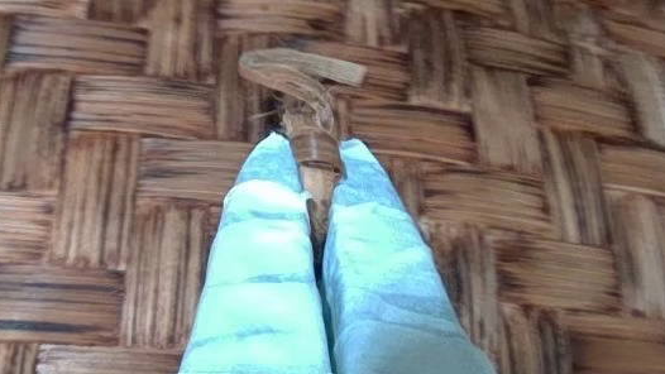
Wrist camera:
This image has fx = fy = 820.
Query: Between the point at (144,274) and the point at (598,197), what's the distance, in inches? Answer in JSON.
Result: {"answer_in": 3.6}
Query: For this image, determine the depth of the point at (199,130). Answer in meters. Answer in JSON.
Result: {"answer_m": 0.162}
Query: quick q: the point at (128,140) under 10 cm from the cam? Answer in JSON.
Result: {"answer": false}
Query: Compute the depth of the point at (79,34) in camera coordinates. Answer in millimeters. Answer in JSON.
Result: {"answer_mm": 168}
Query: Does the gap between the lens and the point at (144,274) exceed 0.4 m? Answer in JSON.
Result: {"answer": false}
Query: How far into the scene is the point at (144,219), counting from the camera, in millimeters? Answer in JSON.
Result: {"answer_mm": 152}
